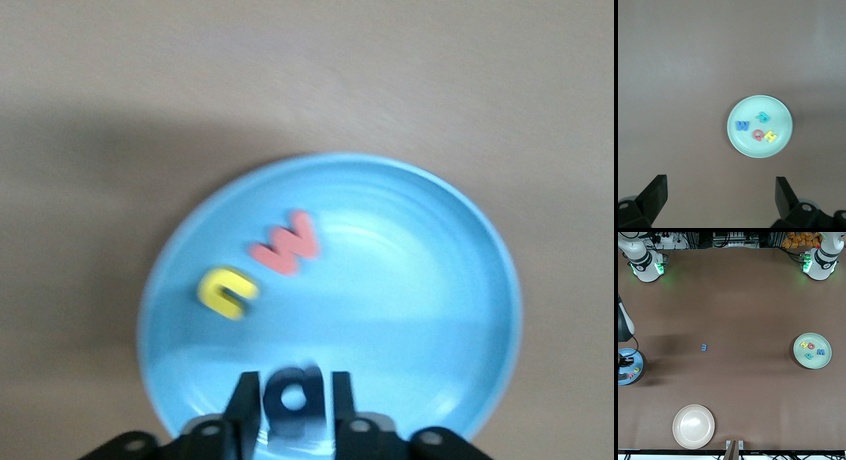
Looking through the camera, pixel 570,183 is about 23.0 centimetres away.
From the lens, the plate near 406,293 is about 23.1 centimetres away.
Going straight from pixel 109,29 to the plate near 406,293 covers 19.7 centimetres.
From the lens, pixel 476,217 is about 20.5 centimetres away.
